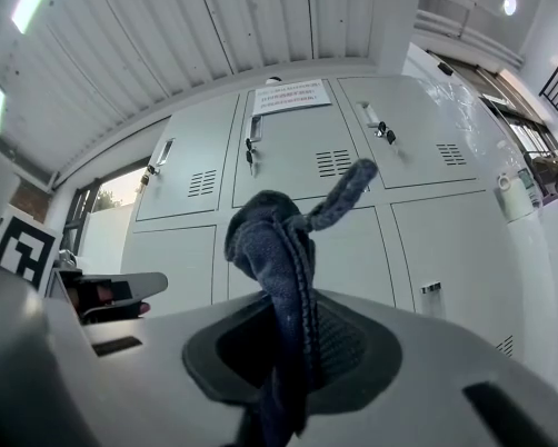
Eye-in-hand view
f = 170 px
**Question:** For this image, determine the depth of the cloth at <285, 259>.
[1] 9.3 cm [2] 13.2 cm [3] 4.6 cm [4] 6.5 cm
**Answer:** [1] 9.3 cm

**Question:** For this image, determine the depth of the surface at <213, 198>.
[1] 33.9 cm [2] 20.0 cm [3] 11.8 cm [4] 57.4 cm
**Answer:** [1] 33.9 cm

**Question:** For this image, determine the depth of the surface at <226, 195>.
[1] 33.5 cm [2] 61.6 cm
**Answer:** [1] 33.5 cm

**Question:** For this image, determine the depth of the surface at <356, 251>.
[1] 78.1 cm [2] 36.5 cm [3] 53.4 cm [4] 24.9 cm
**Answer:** [4] 24.9 cm

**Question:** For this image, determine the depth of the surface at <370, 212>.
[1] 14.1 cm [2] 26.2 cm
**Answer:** [2] 26.2 cm

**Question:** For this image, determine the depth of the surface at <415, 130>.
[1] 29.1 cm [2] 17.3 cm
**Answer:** [1] 29.1 cm

